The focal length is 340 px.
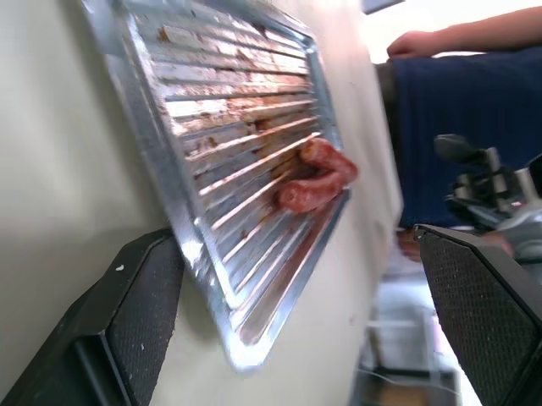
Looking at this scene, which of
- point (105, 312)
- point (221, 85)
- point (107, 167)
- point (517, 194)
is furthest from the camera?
point (517, 194)

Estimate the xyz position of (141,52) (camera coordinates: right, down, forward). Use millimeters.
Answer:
(-38, -45, 97)

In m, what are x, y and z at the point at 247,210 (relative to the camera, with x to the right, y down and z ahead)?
(-0.010, 0.002, 0.143)

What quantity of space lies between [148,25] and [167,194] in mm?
55

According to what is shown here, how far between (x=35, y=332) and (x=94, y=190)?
3.4 cm

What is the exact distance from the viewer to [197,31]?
5.05 inches

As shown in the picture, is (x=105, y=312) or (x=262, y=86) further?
(x=262, y=86)

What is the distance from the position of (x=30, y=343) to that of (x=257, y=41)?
0.550 feet

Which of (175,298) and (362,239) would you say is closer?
(175,298)

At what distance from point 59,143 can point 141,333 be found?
48mm

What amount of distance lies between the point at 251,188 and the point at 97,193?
7.6 centimetres

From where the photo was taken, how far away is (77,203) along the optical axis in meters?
0.08

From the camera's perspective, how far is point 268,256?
15.2 centimetres

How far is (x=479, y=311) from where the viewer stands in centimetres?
7.0

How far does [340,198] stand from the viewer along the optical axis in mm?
244

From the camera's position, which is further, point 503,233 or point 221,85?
point 503,233

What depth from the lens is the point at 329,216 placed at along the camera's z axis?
22.2cm

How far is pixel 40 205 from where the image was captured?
0.07m

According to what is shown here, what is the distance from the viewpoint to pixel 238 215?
0.14 metres

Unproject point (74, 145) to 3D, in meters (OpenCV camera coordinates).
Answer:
(-0.048, -0.014, 0.080)

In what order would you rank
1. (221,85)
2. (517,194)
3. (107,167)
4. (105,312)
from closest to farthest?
(105,312) → (107,167) → (221,85) → (517,194)

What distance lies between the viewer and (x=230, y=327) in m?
0.11

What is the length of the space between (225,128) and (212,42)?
0.04m
